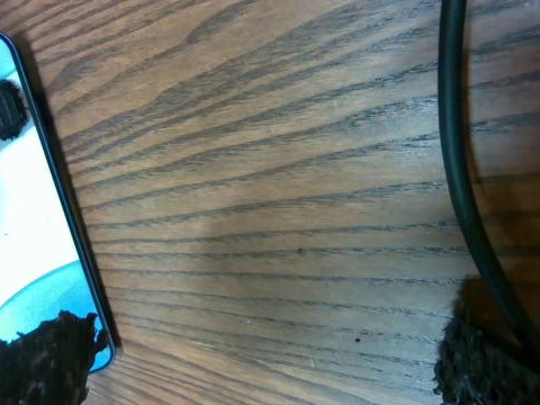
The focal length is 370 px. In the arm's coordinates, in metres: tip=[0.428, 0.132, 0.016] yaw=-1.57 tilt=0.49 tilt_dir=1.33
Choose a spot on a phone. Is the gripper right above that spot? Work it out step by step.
Phone: at (3, 259)
Spot straight below the gripper: (309, 288)
Gap right in the picture: about -0.141 m
Gap up in the picture: about -0.014 m, ignoring height (the point only appears above the landing spot because of the viewpoint)
Picture right, in the arm's axes = (cos(yaw), sin(yaw)) = (cos(-1.57), sin(-1.57)) = (0.001, -1.000)
Picture up, in the arm's axes = (-sin(yaw), cos(yaw)) = (1.000, 0.001)
Move = gap right * picture right + gap up * picture up = -0.141 * (0.001, -1.000) + (-0.014) * (1.000, 0.001) = (-0.014, 0.141) m
Target = tip + move = (0.428, 0.132) + (-0.014, 0.141) = (0.414, 0.273) m
Distance to move = sqrt((-0.014)^2 + 0.141^2) = 0.142 m
Lined up (within 0.02 m)? 0.142 >= 0.02, so no
